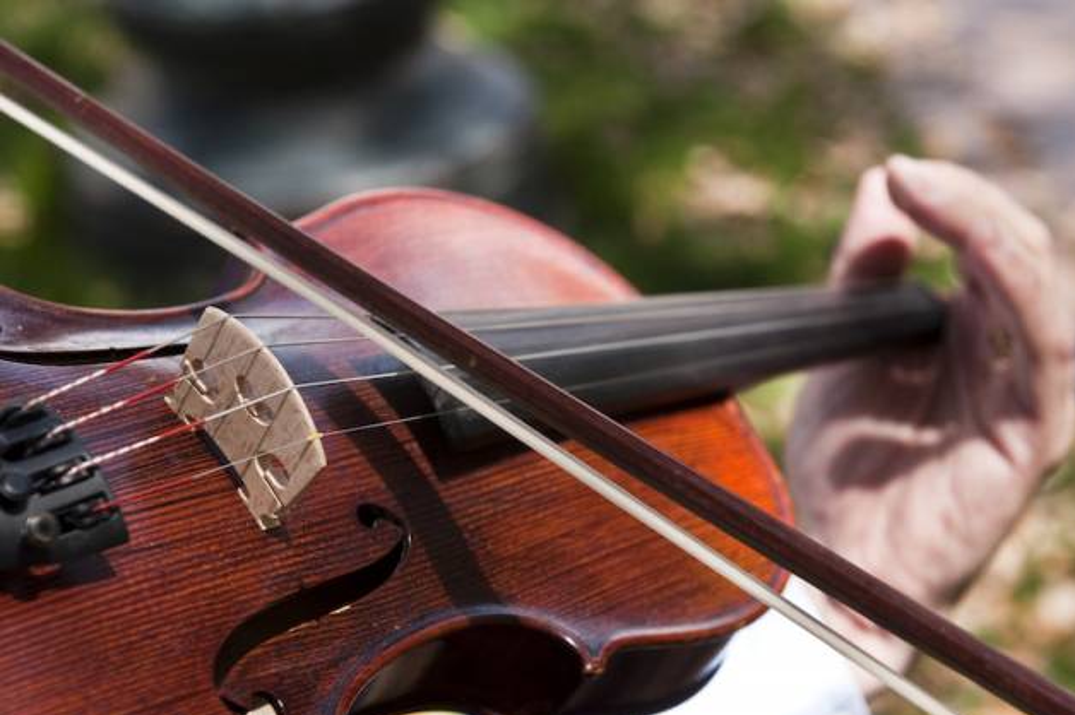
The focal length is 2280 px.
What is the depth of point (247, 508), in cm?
49.6
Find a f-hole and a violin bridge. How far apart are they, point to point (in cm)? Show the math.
F-hole: pixel (302, 614), depth: about 49.6 cm
Violin bridge: pixel (249, 414), depth: about 49.6 cm
Offset across the image: about 4.5 cm
Depth offset = 49.6 - 49.6 = 0.0 cm
Distance = sqrt(offset across the image^2 + depth offset^2) = sqrt(4.5^2 + 0.0^2) = 4.5 cm
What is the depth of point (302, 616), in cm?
49.6
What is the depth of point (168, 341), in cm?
51.6
